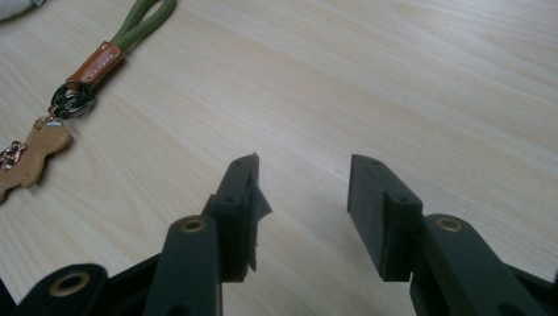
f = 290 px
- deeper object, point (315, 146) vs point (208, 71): point (208, 71)
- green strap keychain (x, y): (99, 59)
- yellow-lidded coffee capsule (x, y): no yellow-lidded coffee capsule in view
